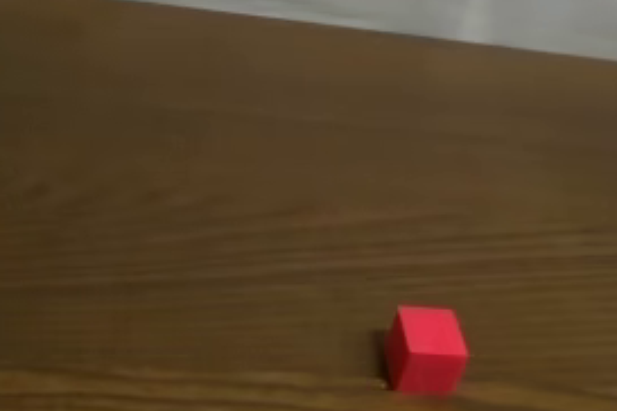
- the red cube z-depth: 30.4 centimetres
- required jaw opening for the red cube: 3.4 centimetres
